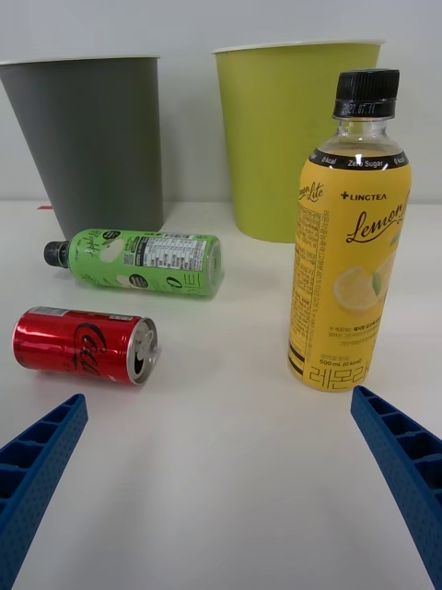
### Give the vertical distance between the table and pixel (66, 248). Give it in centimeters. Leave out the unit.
4.5

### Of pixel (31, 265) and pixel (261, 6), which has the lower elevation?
pixel (31, 265)

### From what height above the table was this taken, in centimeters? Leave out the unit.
21.5

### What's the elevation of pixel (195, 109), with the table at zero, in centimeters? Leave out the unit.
15.4

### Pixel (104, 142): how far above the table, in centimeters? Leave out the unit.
14.2

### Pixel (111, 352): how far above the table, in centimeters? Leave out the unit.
4.1

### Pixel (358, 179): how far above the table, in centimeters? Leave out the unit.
16.1

